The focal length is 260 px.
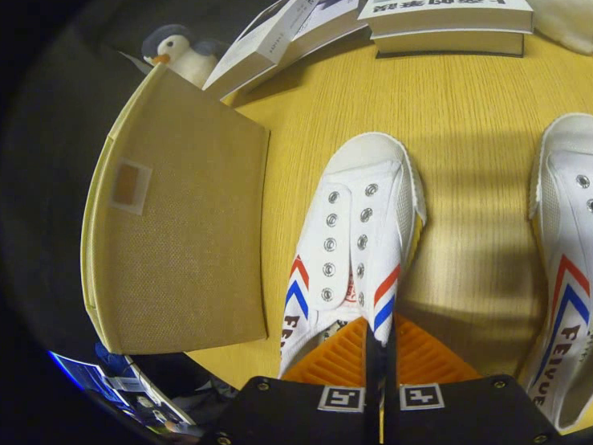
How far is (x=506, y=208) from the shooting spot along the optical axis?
144 millimetres

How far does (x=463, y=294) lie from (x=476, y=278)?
17 millimetres

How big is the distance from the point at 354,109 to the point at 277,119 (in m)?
0.117

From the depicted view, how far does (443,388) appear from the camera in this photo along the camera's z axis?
0.196 ft

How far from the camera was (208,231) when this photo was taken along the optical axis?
23.1 cm

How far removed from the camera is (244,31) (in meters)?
0.366

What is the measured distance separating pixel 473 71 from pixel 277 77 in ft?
0.955

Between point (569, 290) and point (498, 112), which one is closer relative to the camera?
point (569, 290)

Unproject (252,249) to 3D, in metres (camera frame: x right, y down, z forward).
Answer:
(-0.048, 0.032, 0.278)

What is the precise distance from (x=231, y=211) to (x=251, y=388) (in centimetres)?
20.5

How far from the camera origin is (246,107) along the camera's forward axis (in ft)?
1.267

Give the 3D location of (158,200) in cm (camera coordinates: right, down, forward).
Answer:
(-11.2, -1.8, 18.9)

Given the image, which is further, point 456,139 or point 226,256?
point 226,256

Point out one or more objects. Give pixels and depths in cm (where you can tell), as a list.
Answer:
- tan fabric storage box (181, 234): 20.6 cm
- small penguin plush (177, 53)
- wooden table (479, 113): 16.5 cm

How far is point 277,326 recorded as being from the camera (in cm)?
26.4

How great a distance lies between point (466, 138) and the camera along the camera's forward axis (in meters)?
0.171

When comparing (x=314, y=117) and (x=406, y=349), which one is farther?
(x=314, y=117)

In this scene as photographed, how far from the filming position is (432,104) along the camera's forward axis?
19.5 centimetres
